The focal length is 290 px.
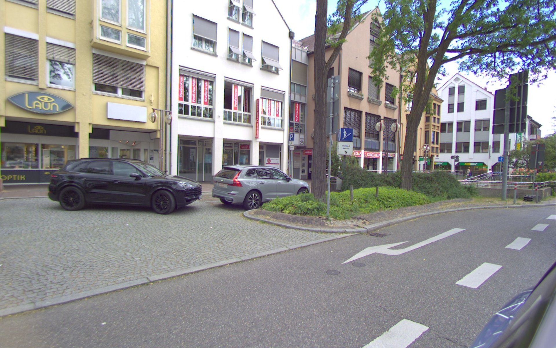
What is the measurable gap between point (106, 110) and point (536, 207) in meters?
20.7

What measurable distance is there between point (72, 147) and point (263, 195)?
12927 millimetres

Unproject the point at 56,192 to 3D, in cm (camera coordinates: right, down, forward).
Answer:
(-695, 67, 918)

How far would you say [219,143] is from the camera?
19.4 m

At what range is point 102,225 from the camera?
7.53 meters

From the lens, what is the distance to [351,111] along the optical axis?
25.2 m

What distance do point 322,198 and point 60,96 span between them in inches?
531

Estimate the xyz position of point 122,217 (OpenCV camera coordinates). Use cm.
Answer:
(-453, 133, 858)

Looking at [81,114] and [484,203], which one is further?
[81,114]

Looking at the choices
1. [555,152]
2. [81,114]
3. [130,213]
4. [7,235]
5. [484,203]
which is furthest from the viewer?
[555,152]

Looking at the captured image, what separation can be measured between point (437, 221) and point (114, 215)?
31.8 ft

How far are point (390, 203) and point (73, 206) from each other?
35.2 ft

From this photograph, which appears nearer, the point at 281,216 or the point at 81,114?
the point at 281,216

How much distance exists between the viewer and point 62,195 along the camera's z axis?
9.28 m

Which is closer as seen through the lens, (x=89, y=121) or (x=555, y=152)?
(x=89, y=121)

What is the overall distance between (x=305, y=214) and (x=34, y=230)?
6.80m

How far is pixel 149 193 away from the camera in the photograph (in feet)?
30.6

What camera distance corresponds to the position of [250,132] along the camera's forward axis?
21125 mm

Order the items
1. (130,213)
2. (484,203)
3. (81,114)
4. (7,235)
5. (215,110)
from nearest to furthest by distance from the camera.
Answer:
(7,235) → (130,213) → (484,203) → (81,114) → (215,110)

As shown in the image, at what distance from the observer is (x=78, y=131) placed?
1427 cm

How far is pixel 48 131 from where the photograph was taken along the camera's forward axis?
1538cm

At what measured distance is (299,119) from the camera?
26.0 metres

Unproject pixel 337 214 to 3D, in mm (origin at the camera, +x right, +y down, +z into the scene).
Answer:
(1758, 1174, 8027)
